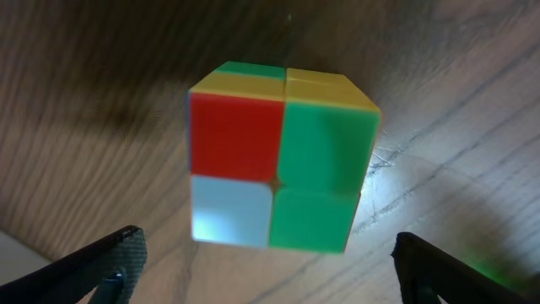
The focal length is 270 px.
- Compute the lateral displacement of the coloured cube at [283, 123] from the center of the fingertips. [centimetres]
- 0.4 centimetres to the right
